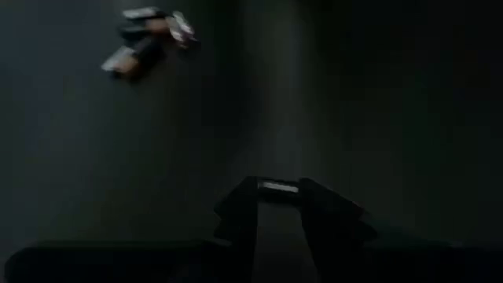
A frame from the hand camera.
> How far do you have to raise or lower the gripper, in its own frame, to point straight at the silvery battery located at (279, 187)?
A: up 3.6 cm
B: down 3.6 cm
B
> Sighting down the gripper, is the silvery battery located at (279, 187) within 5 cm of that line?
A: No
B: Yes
B
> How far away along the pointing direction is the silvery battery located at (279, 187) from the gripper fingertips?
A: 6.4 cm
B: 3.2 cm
A
